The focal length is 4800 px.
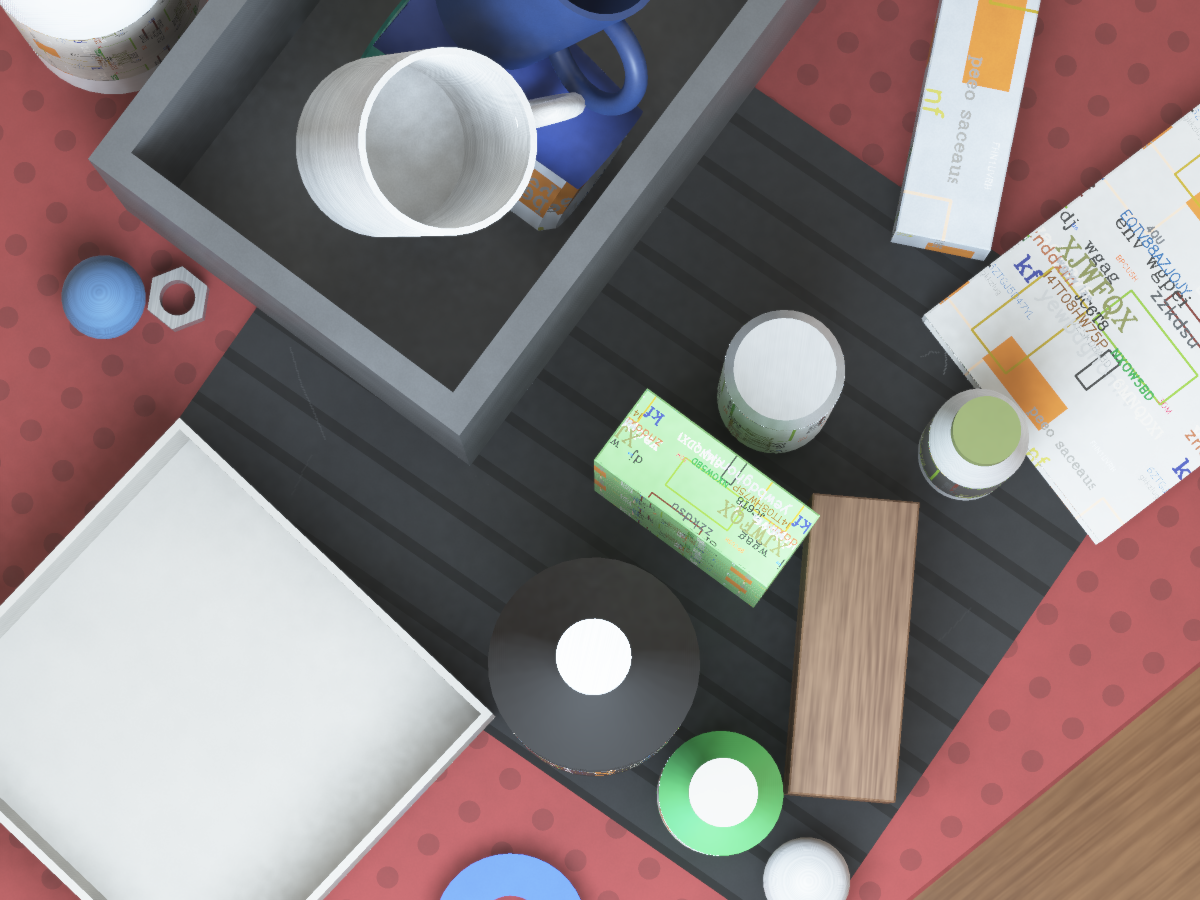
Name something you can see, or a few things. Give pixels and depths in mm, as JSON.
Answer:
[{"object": "ball", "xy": [103, 297], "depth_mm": 2199}, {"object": "can", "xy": [780, 381], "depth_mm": 2098}]

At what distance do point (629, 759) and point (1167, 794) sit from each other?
3.923 ft

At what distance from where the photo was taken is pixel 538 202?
2180 mm

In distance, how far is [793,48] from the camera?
224.7 cm

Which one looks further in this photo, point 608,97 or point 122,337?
point 122,337

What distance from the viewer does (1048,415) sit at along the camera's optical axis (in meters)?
2.210

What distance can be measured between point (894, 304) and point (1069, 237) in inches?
3.44

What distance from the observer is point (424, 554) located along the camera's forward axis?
2.227m

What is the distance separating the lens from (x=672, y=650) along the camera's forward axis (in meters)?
1.969

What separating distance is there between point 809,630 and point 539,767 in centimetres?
15.3

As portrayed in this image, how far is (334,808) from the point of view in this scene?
87.17 inches

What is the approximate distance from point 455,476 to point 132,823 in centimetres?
21.9

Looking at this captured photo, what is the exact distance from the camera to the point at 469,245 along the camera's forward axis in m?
2.235

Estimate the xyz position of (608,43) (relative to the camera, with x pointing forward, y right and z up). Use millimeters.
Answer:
(2243, 4, 190)

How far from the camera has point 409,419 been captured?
2.220 metres

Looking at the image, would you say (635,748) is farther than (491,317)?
No

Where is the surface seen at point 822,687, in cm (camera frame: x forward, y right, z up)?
(215.3, 10.0, -10.6)
